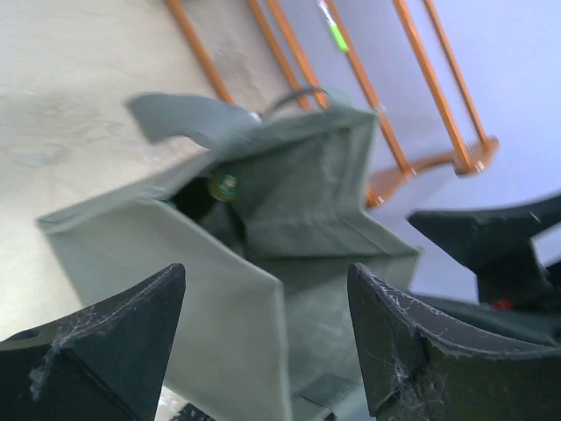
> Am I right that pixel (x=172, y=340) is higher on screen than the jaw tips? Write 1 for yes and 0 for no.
0
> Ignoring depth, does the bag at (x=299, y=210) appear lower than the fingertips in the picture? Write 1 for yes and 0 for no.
0
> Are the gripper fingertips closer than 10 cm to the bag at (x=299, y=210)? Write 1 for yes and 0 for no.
0
